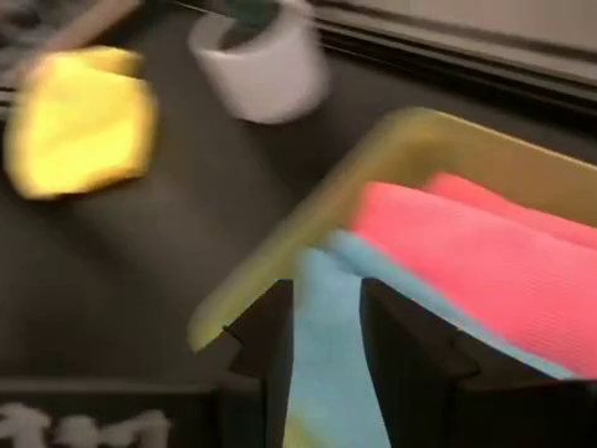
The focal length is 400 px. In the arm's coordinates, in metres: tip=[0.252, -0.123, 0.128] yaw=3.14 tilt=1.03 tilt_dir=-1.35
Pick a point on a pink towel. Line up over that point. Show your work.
Pink towel: pixel (556, 284)
Going straight down, the gripper lands at: (395, 405)
Gap right in the image ≈ 0.082 m
Gap up in the image ≈ 0.035 m
Image right, in the arm's axes = (cos(yaw), sin(yaw)) = (cos(3.14), sin(3.14)) = (-1.000, 0.002)
Image up, in the arm's axes = (-sin(yaw), cos(yaw)) = (-0.002, -1.000)
Move = gap right × image right + gap up × image up = 0.082 × (-1.000, 0.002) + 0.035 × (-0.002, -1.000) = (-0.082, -0.035) m
New position = tip + move = (0.252, -0.123) + (-0.082, -0.035) = (0.170, -0.158) m
Length of the move = √((-0.082)² + (-0.035)²) = 0.089 m
Lined up to begin with (within 0.02 m)? 0.089 ≥ 0.02, so no
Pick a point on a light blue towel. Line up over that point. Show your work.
Light blue towel: pixel (332, 403)
Going straight down, the gripper lands at: (395, 405)
Gap right in the image ≈ -0.022 m
Gap up in the image ≈ -0.009 m
Image right, in the arm's axes = (cos(yaw), sin(yaw)) = (cos(3.14), sin(3.14)) = (-1.000, 0.002)
Image up, in the arm's axes = (-sin(yaw), cos(yaw)) = (-0.002, -1.000)
Move = gap right × image right + gap up × image up = -0.022 × (-1.000, 0.002) + (-0.009) × (-0.002, -1.000) = (0.022, 0.009) m
New position = tip + move = (0.252, -0.123) + (0.022, 0.009) = (0.274, -0.114) m
Length of the move = √(0.022² + 0.009²) = 0.024 m
Lined up to begin with (within 0.02 m)? 0.024 ≥ 0.02, so no
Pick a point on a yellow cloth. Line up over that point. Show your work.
Yellow cloth: pixel (81, 123)
Going straight down, the gripper lands at: (395, 405)
Gap right in the image ≈ -0.303 m
Gap up in the image ≈ 0.315 m
Image right, in the arm's axes = (cos(yaw), sin(yaw)) = (cos(3.14), sin(3.14)) = (-1.000, 0.002)
Image up, in the arm's axes = (-sin(yaw), cos(yaw)) = (-0.002, -1.000)
Move = gap right × image right + gap up × image up = -0.303 × (-1.000, 0.002) + 0.315 × (-0.002, -1.000) = (0.302, -0.316) m
New position = tip + move = (0.252, -0.123) + (0.302, -0.316) = (0.554, -0.439) m
Length of the move = √(0.302² + (-0.316)²) = 0.437 m
Lined up to begin with (within 0.02 m)? 0.437 ≥ 0.02, so no
